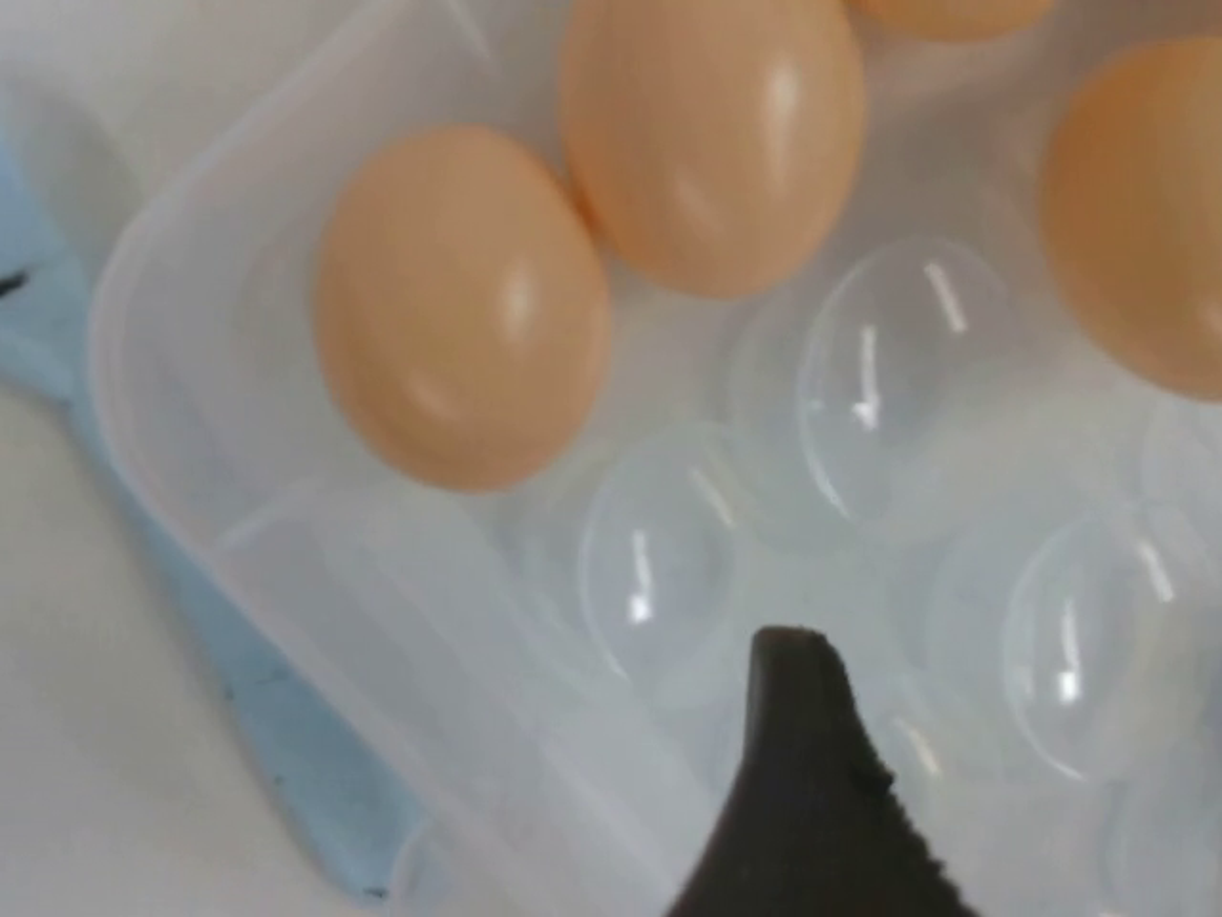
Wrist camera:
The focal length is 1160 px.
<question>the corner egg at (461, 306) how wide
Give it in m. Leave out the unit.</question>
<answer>0.04</answer>
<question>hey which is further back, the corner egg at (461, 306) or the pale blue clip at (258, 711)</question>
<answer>pale blue clip</answer>
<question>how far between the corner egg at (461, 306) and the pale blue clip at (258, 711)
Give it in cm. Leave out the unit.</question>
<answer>10</answer>
